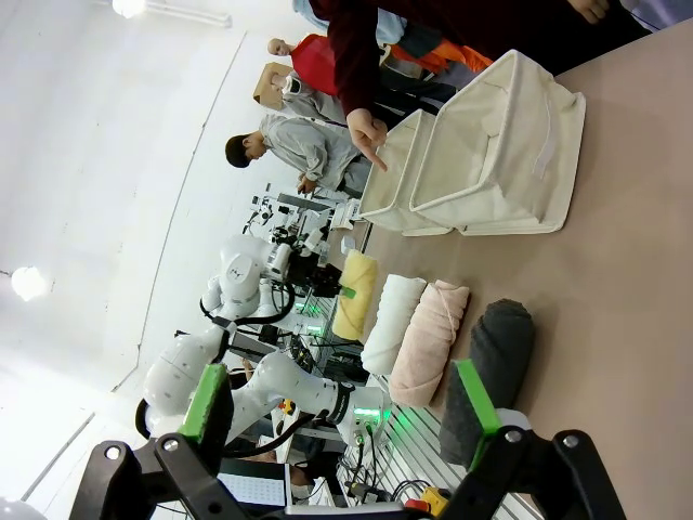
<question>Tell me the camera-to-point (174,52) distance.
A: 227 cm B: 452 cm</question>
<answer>B</answer>
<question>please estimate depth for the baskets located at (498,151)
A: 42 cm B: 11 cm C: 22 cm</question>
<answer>A</answer>
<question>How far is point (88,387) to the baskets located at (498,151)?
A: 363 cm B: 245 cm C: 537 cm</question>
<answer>C</answer>
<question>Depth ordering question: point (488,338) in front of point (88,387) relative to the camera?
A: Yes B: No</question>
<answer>A</answer>
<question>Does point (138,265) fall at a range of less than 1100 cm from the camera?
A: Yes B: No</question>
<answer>A</answer>
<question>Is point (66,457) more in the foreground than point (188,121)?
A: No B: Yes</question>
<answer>B</answer>
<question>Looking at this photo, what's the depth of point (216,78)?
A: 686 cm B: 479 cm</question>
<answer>B</answer>
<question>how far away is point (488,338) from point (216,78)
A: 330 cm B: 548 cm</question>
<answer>B</answer>
